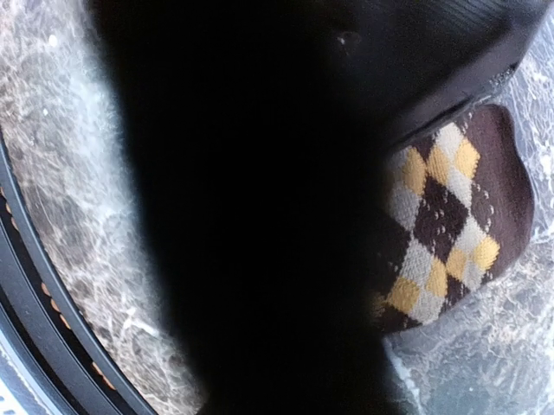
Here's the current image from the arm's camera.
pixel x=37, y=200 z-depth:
0.098 meters
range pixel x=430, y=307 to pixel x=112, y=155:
0.146 meters
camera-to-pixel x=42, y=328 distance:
0.104 meters
